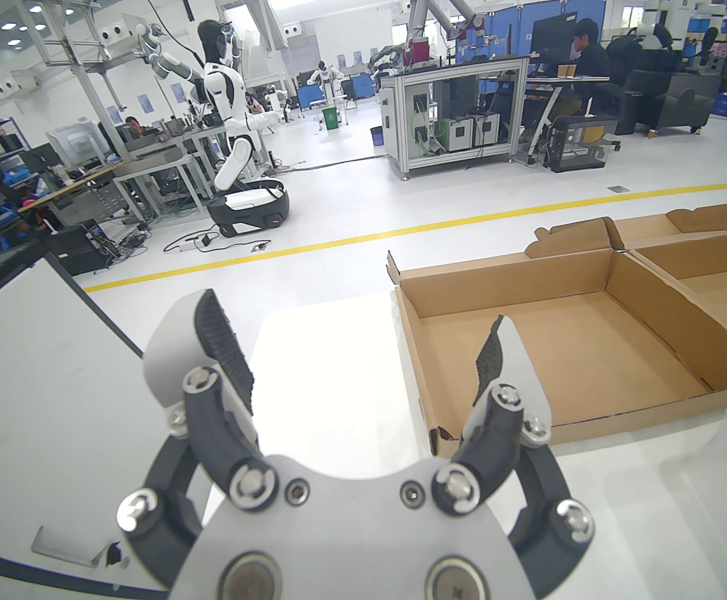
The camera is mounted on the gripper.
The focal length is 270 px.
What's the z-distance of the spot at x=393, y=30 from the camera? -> 511.2 centimeters
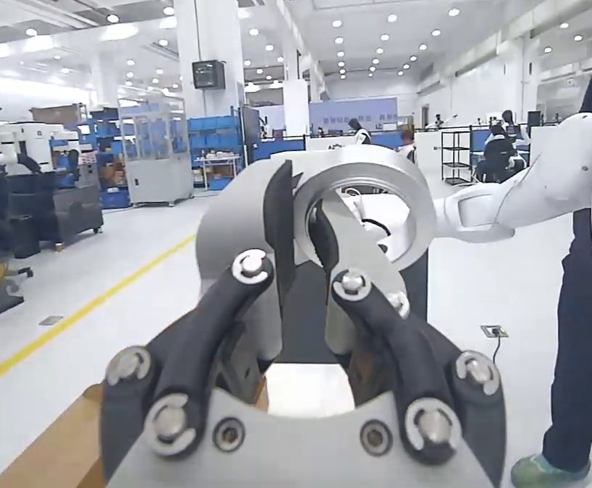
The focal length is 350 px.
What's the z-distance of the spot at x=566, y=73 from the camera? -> 628.6 centimeters
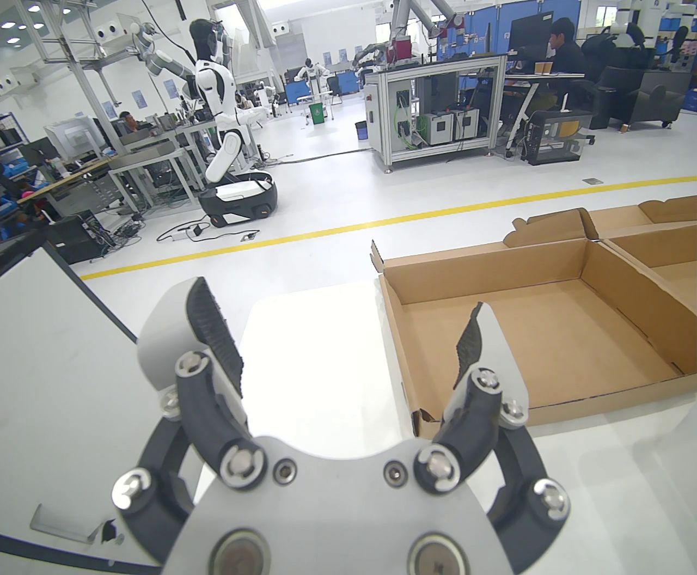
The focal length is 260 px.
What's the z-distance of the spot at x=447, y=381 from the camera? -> 30.6 centimeters
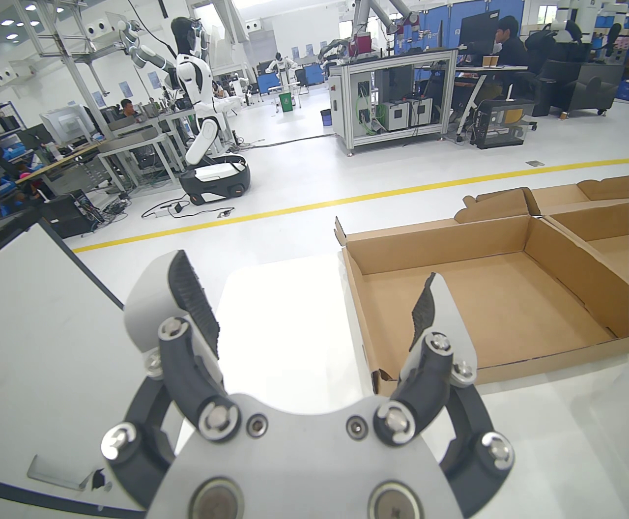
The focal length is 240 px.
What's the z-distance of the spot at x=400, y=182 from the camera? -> 212.9 centimeters
